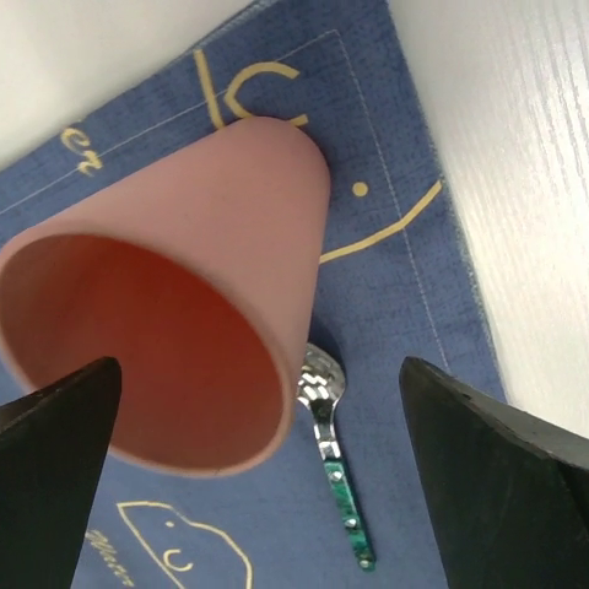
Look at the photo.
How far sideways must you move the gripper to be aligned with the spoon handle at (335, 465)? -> 0.043 meters to the right.
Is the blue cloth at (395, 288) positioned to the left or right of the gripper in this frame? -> Right.
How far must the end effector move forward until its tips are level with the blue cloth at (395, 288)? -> Roughly 0.069 meters.
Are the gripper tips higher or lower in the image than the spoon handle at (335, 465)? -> Higher.
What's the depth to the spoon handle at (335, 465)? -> Roughly 0.292 meters.
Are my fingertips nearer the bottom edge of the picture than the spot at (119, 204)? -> Yes.
